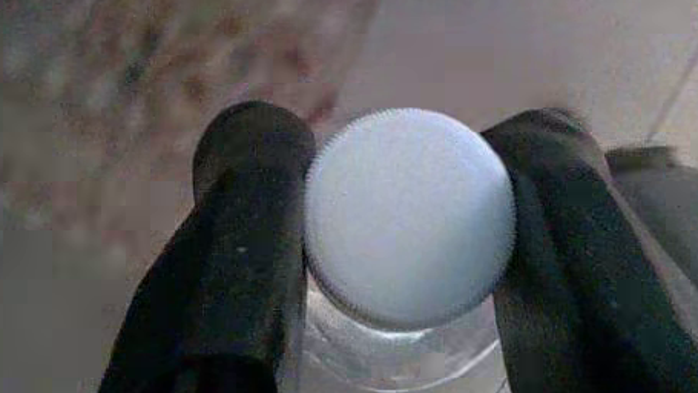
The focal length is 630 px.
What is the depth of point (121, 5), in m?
0.67
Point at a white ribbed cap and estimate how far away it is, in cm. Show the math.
Location: (410, 192)
Opposite edges: (410, 109), (410, 329)
Apparent span = 329 - 109 = 220 px
True span ≈ 2.7 cm
Depth = focal length * true span / apparent span = 630 * 2.7 / 220 = 7.7 cm
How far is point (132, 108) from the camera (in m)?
0.68
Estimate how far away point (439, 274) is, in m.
0.08
